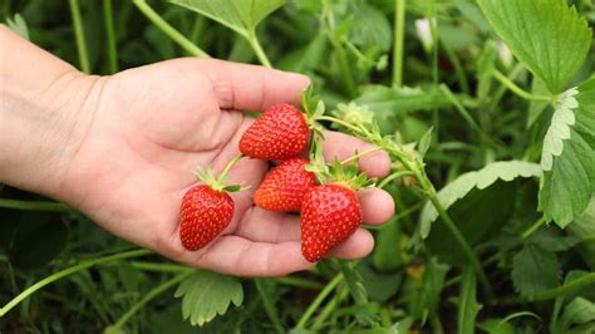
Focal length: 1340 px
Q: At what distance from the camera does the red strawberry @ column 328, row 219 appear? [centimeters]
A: 68.3 cm
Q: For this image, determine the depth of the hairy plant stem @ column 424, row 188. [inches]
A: 28.0 in
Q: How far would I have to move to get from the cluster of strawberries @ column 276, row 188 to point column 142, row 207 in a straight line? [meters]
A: 0.077 m
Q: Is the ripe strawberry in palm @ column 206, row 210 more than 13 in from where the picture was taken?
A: yes
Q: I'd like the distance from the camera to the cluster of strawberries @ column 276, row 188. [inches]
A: 28.1 in
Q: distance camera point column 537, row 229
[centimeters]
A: 79.2 cm
